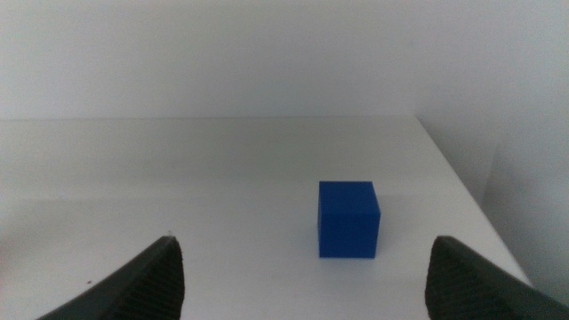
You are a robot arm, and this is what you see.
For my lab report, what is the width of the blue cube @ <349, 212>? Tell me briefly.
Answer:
5.0 cm or so.
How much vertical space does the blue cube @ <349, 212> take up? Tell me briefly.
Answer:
It stands 6.5 cm high.
